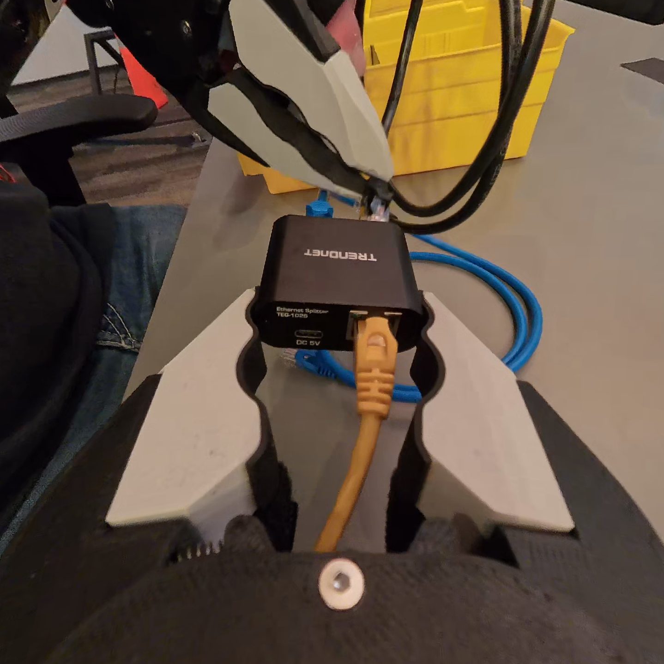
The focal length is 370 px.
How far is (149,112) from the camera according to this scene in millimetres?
430

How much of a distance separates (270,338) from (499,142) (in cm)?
10.7

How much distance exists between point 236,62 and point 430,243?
18.7 cm

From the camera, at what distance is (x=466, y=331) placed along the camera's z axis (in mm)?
107

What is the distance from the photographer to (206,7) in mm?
149

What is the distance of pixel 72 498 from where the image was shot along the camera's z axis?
2.54 inches

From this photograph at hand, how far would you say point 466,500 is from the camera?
0.07 meters

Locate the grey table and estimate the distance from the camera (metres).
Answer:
(616, 389), 0.200 metres

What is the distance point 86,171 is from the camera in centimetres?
249.8

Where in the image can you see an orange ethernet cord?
[374, 370]

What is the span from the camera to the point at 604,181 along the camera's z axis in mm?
328

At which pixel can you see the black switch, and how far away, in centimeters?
(335, 265), 12.1 centimeters

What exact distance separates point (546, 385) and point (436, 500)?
0.17 m

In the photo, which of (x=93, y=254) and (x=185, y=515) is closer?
(x=185, y=515)

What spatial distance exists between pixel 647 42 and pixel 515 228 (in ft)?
1.70

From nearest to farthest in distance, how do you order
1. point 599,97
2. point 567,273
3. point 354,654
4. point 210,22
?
point 354,654
point 210,22
point 567,273
point 599,97

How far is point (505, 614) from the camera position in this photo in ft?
0.15

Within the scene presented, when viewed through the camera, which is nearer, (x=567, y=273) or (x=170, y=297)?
(x=567, y=273)

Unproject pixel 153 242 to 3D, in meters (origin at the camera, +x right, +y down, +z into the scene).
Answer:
(-0.185, -0.093, 0.389)

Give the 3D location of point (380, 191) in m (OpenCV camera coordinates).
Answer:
(0.023, -0.066, 0.174)

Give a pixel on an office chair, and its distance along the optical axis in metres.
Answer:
[64,126], 0.410 metres
